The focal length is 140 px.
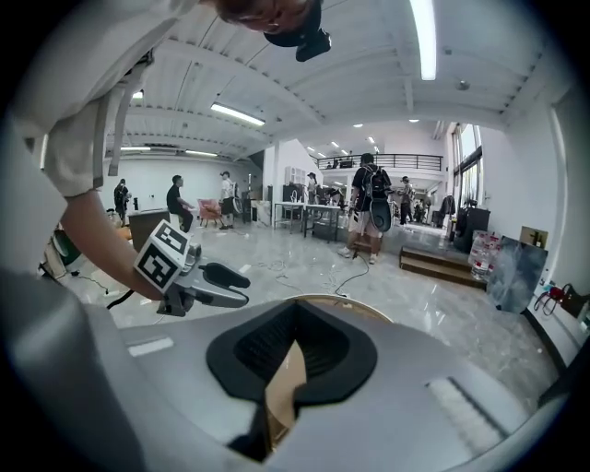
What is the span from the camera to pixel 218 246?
7.729 feet

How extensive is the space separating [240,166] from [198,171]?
1731 mm

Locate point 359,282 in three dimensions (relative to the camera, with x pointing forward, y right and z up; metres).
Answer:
(1.473, 0.731, -0.575)

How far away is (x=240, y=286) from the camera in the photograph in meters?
0.27

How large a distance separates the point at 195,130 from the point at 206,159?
184.2 cm

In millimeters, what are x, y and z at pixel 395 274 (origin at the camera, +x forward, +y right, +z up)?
(1614, 1347, -564)

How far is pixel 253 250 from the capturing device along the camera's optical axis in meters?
2.31

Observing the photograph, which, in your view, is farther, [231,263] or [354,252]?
[354,252]

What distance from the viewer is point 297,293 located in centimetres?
126.8

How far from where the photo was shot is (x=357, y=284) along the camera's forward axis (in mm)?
1440

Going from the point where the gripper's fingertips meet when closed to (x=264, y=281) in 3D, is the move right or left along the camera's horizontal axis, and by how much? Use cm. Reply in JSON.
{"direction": "left", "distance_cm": 34.1}

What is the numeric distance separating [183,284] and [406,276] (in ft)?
7.27

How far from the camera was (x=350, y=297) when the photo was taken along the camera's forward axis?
1223 mm

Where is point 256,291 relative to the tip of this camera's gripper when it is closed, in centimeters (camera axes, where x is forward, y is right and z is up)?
(115.0, -37.5, -51.7)

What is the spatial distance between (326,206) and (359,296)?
1976 mm

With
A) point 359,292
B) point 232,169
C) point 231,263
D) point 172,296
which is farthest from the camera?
point 232,169

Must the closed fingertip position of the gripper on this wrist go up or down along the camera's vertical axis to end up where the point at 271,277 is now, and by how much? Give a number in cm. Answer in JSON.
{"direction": "down", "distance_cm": 45.8}

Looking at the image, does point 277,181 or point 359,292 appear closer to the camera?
point 359,292

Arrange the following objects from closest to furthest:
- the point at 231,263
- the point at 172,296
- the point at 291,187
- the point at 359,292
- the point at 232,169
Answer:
the point at 172,296
the point at 359,292
the point at 231,263
the point at 291,187
the point at 232,169

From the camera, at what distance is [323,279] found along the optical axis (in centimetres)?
153.2

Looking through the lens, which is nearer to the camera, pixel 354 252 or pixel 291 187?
pixel 354 252

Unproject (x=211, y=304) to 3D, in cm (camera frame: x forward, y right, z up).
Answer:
(19.8, -14.2, -12.1)

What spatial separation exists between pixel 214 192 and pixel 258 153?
235.0 centimetres

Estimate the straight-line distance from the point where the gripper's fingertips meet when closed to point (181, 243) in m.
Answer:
0.19

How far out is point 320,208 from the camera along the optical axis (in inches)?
115.01

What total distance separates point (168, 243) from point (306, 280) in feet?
4.84

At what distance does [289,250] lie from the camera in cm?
239.0
